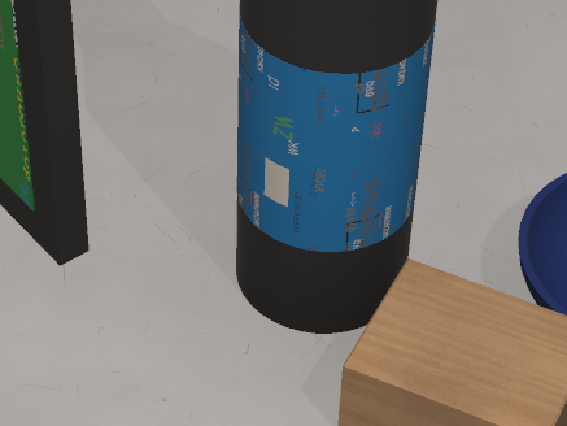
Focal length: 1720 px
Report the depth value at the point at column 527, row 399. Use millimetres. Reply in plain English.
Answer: The depth is 523 millimeters.
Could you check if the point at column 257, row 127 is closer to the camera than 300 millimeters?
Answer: No.
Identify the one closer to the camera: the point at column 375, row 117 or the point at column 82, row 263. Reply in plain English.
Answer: The point at column 375, row 117, by the look of it.
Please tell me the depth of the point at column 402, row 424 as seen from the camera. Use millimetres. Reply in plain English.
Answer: The point at column 402, row 424 sits about 538 millimeters away.
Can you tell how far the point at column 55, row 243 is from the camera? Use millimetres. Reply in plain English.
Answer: About 396 millimeters.
